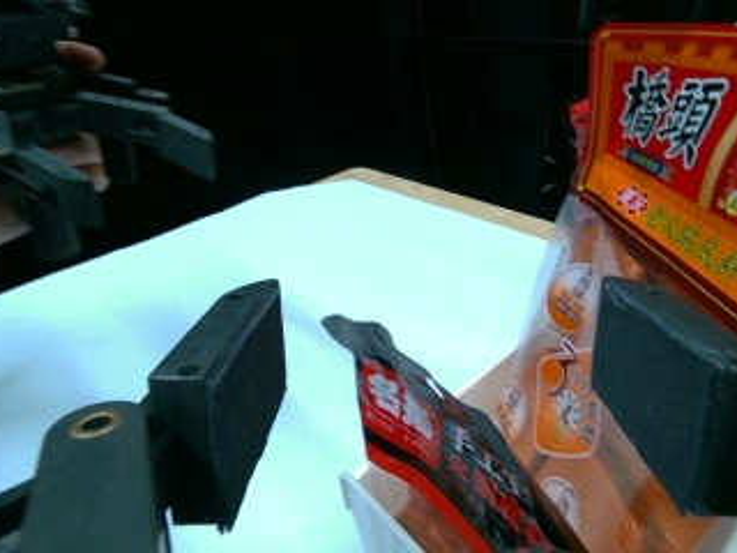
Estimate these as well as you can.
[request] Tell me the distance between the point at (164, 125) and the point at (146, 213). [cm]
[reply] 109.2 centimeters
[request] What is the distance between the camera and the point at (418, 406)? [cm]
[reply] 16.8 centimeters
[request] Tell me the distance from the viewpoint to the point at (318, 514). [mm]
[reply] 293 millimeters
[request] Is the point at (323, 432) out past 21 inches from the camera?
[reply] nope
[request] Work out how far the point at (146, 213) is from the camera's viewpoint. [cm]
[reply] 127.1 centimeters
